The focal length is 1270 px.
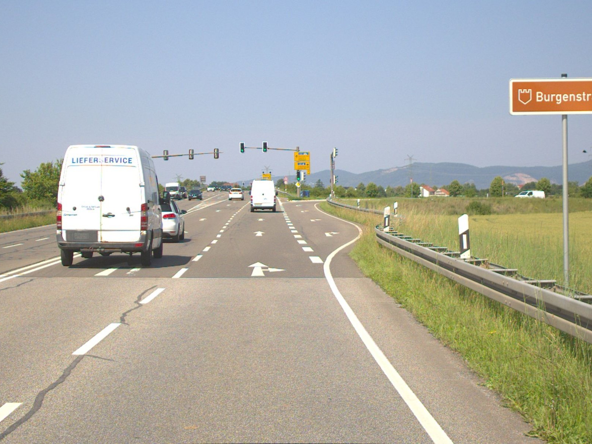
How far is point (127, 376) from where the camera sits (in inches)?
432

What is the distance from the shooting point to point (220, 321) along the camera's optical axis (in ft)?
52.4

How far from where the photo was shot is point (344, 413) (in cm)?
919

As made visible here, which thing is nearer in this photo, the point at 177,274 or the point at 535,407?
the point at 535,407

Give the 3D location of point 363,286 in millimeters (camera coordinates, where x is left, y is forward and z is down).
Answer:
(-1175, 22260, 1120)

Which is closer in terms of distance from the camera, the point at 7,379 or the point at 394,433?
the point at 394,433

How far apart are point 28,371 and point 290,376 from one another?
7.67 ft

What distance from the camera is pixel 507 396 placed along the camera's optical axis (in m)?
10.0

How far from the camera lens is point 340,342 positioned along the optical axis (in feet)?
45.2

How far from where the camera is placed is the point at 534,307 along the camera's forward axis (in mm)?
11774

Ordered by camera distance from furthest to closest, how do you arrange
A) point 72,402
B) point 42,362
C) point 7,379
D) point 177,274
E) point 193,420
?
1. point 177,274
2. point 42,362
3. point 7,379
4. point 72,402
5. point 193,420

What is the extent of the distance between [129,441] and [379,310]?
975cm

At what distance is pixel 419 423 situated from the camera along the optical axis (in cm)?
881

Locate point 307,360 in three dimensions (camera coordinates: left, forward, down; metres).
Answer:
(-0.11, 12.28, 1.33)

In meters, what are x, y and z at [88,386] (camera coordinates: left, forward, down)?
(1.73, 10.51, 1.35)

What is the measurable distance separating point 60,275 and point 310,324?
10292 millimetres

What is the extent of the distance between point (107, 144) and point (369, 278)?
626 cm

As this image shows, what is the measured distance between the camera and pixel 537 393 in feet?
32.3

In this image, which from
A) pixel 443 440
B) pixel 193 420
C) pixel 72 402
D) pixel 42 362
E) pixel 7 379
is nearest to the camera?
pixel 443 440

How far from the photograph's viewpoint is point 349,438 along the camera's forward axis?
26.9 ft

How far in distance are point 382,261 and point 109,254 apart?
6.43 m

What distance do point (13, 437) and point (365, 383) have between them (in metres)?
3.51

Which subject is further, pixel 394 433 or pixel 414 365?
pixel 414 365
